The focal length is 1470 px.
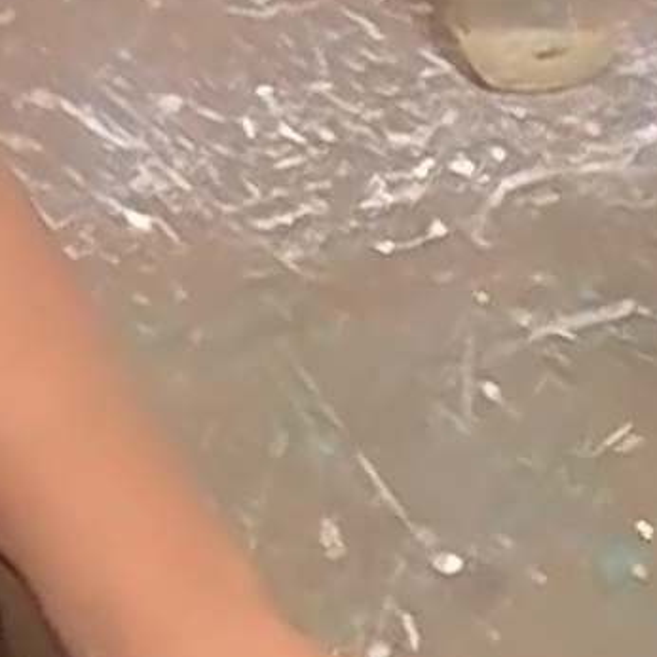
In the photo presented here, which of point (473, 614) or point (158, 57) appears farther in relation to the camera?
point (158, 57)

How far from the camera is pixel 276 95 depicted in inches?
25.63

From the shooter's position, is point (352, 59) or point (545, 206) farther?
point (352, 59)

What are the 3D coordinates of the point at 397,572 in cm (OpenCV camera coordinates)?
(2.2, 7.6, 46.9)

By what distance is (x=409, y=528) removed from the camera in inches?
18.87

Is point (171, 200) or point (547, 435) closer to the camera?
point (547, 435)

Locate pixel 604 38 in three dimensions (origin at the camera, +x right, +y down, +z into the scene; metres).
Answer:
(0.126, -0.132, 0.656)

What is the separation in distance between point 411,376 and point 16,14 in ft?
1.00

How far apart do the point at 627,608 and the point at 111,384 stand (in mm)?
172

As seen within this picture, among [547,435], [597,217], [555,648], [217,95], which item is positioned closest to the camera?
[555,648]

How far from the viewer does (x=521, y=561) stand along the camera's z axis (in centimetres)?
46.8

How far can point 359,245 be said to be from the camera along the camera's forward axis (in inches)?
22.69

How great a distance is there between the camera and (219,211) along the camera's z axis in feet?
1.95

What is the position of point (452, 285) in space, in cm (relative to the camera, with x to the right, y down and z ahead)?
(4.7, -1.6, 55.7)

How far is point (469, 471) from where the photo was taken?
1.622 ft

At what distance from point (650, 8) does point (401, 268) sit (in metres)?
0.21

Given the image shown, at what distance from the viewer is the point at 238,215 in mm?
593

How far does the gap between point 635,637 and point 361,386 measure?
0.440 ft

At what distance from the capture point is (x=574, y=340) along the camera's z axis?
53.1 cm

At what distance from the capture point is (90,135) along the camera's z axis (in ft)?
2.10

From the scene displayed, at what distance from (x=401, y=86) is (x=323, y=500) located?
8.98 inches

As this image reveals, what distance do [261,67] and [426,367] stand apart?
20.6 cm

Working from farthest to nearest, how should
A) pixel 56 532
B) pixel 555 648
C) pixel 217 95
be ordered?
pixel 217 95 > pixel 555 648 > pixel 56 532
